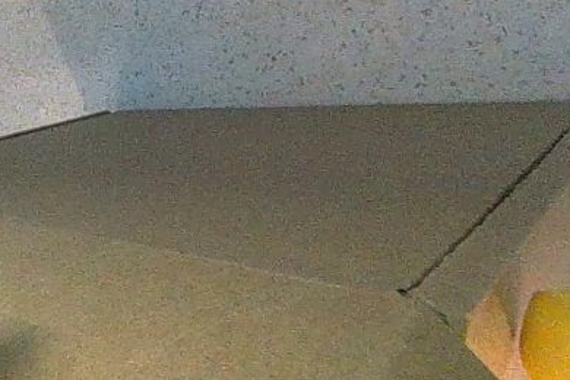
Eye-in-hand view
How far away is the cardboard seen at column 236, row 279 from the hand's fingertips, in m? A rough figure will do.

0.01 metres

